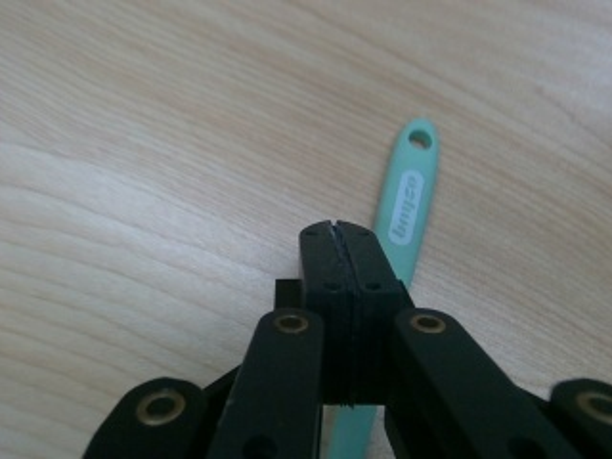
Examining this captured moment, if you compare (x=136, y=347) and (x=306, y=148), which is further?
(x=306, y=148)

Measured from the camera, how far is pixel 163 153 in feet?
0.434

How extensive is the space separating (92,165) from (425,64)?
0.119m

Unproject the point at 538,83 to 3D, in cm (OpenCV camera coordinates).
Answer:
(8.4, -5.3, 15.2)

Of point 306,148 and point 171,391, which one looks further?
point 306,148

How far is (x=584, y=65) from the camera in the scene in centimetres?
15.6

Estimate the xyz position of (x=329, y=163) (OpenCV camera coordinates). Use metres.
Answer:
(0.008, -0.021, 0.136)

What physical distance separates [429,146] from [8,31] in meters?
0.149

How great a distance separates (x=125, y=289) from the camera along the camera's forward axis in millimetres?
119

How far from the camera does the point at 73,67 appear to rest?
138 mm

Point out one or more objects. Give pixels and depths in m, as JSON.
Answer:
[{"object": "mint-green handle", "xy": [406, 205], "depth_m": 0.127}]

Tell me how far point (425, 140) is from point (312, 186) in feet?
0.135

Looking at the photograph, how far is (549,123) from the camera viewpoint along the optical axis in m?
0.147

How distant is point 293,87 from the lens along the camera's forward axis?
143 mm

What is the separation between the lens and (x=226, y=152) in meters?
0.134

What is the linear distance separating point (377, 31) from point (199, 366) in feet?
0.426

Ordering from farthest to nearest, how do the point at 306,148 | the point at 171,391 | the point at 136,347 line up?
1. the point at 306,148
2. the point at 136,347
3. the point at 171,391

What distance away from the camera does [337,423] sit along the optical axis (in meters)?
0.092
